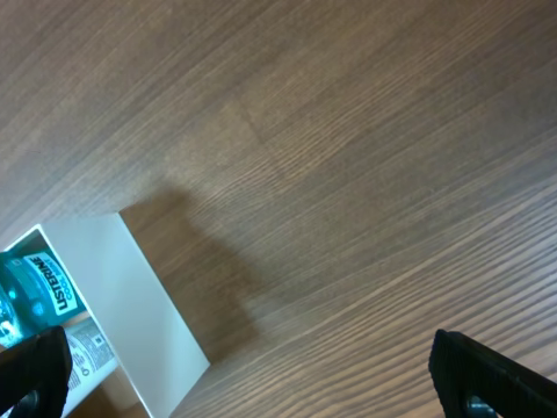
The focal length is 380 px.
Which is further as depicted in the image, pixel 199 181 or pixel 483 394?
pixel 199 181

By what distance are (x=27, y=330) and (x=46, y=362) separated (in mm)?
229

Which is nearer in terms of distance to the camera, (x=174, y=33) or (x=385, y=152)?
(x=385, y=152)

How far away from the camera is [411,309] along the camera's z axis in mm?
331

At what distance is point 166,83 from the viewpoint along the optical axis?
361 millimetres

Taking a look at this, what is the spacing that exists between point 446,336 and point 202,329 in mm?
317

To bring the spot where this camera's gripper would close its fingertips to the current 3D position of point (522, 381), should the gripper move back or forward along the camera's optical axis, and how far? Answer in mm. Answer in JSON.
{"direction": "back", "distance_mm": 27}

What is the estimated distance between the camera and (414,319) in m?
0.330

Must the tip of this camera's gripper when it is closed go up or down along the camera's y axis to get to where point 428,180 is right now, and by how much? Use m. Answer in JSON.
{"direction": "up", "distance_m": 0.058}

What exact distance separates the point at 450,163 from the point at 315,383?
23.1cm

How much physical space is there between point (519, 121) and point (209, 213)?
0.273 metres

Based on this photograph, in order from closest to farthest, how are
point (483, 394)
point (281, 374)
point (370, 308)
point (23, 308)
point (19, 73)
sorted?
point (483, 394), point (23, 308), point (370, 308), point (281, 374), point (19, 73)

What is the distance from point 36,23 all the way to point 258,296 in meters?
0.372

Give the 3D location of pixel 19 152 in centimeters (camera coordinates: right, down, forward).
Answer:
(-29.0, -6.3, 40.4)

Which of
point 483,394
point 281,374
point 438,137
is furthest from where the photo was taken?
point 281,374

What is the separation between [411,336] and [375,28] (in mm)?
265

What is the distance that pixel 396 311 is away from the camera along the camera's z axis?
333 millimetres

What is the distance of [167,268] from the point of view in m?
0.376

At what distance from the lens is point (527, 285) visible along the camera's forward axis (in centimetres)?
31.1

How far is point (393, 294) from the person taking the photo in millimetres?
333

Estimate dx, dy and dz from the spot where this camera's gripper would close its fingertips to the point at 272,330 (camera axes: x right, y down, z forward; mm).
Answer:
(-2, 81, 263)

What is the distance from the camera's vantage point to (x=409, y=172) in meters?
0.322

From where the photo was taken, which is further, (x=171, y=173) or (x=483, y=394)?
(x=171, y=173)

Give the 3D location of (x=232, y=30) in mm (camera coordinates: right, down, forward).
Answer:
(-43, -164, 344)

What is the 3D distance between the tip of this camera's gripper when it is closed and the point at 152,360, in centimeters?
25.3

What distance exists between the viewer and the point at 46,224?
0.288 m

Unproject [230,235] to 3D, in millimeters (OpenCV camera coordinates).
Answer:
(-46, 25, 359)
